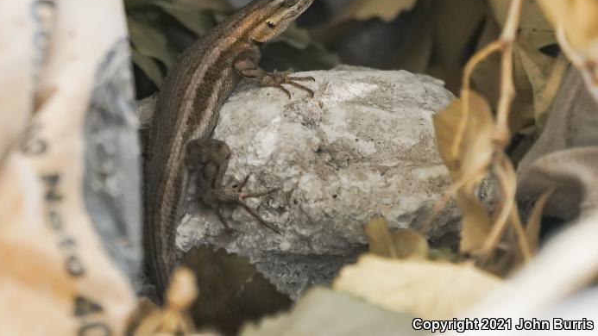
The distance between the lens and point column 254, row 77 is 31.5cm.
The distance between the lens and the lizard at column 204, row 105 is 31.1cm.
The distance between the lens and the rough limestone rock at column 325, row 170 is 27.1cm.
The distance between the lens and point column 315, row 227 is 26.8cm.
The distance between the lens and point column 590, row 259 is 19.1cm.
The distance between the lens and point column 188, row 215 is 28.6cm.
